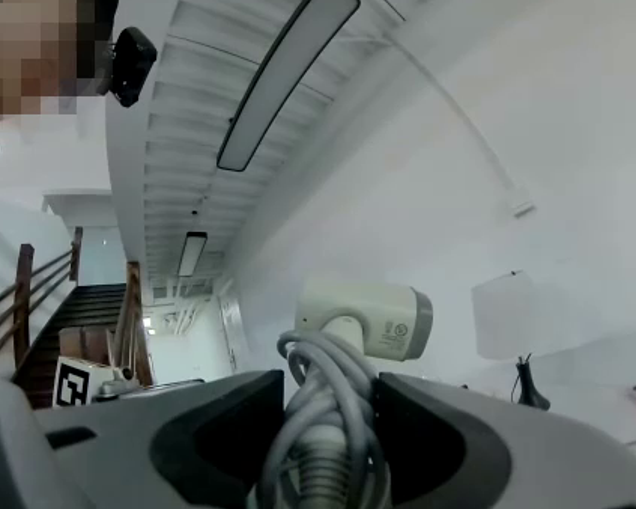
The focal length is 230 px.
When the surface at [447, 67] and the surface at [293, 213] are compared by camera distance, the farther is the surface at [293, 213].
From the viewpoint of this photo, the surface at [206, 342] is 412 cm away.
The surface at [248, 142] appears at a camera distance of 124 cm.
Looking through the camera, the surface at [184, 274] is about 286 cm away.
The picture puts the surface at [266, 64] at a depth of 84 cm.
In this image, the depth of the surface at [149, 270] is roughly 296 cm.
